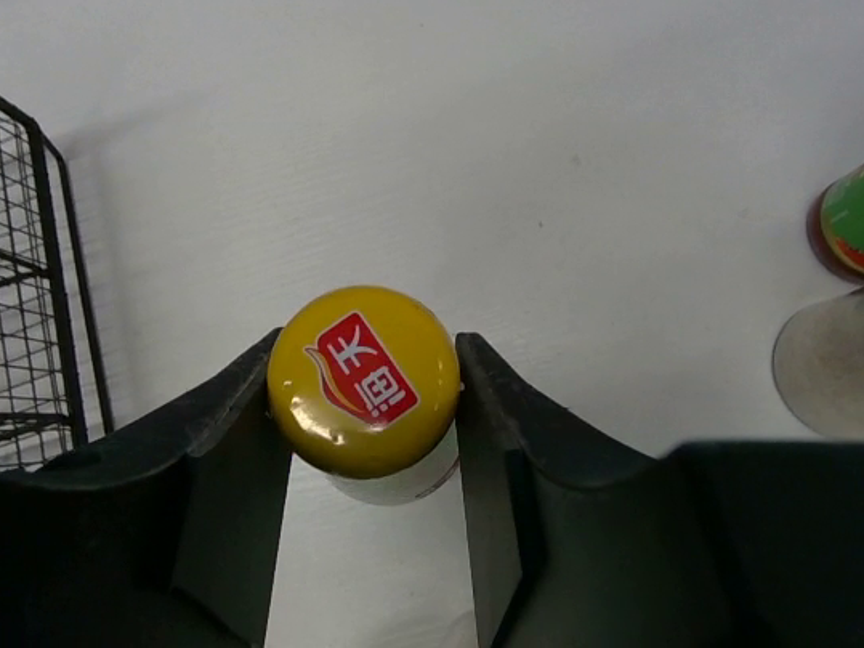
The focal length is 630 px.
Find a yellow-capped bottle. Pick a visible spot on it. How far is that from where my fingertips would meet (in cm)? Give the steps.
Where the fingertips would meet: pixel (378, 344), depth ≈ 14.9 cm
Yellow-capped bottle: pixel (364, 382), depth ≈ 10.4 cm
Ahead = object depth - fingertip depth = 10.4 - 14.9 = -4.5 cm
Right of the fingertips ≈ -0.1 cm
Down from the fingertips ≈ 0.1 cm
Total distance = √(ahead² + right² + down²) = √((-4.5)² + (-0.1)² + 0.1²) = 4.5 cm
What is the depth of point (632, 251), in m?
0.305
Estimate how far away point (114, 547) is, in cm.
5.4
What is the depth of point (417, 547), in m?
0.286
